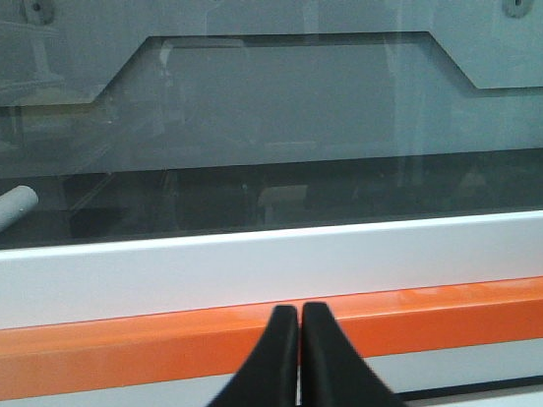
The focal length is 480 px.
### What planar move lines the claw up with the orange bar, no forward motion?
0.106 metres left and 0.063 metres down

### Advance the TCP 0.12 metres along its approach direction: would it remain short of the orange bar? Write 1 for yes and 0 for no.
0

